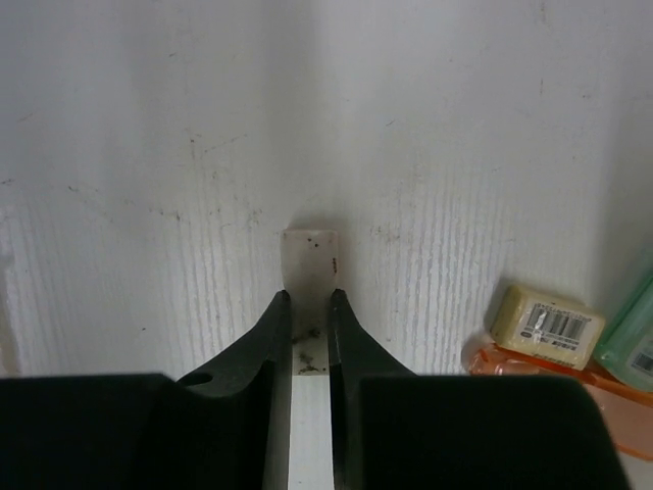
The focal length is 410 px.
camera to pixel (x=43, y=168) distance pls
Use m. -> ~0.151m.
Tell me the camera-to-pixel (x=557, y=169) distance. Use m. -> ~0.143m.
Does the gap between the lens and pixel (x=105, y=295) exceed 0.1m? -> Yes.
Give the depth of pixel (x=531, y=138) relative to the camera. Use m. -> ~0.141m.
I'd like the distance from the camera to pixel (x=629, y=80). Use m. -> ~0.136m.
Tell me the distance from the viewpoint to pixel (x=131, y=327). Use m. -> ~0.163m.
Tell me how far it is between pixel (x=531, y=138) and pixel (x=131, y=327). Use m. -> ~0.169m.
